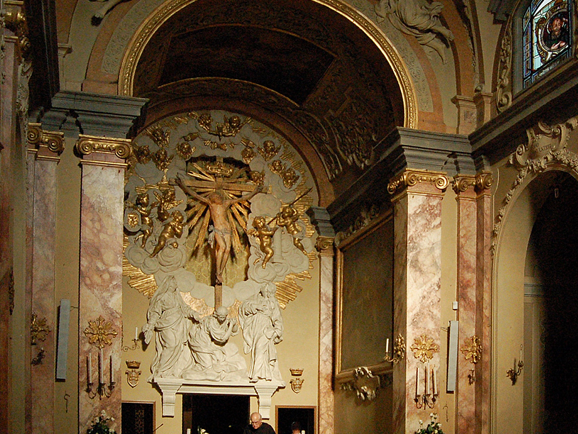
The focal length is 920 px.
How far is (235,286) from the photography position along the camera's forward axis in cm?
1936

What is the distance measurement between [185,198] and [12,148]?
34.3ft

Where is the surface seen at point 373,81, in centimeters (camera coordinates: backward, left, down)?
(-1634, -150, -241)

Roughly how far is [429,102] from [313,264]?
19.6ft

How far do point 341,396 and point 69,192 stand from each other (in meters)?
7.59

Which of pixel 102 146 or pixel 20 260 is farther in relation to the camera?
pixel 102 146

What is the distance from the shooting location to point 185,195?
19.6m

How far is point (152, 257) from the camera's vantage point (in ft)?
62.6

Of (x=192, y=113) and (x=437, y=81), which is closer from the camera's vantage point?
(x=437, y=81)

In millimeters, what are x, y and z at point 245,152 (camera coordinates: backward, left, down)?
(-20120, 938, -1397)

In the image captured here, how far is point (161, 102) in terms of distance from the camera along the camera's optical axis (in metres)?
19.6

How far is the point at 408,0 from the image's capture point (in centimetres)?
1519

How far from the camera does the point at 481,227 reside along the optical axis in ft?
46.4

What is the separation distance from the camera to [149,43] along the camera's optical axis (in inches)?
575

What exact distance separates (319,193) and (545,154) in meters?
8.39

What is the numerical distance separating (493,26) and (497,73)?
801mm

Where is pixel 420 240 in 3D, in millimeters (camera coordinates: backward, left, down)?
(-14248, -2063, 362)

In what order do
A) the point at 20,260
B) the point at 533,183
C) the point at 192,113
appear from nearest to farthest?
the point at 20,260
the point at 533,183
the point at 192,113

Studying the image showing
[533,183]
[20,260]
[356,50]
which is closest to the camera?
[20,260]

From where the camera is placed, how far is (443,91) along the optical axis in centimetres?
1513

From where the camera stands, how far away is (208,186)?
1934cm

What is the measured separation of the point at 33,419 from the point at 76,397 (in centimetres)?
66

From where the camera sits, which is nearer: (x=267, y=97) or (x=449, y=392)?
(x=449, y=392)
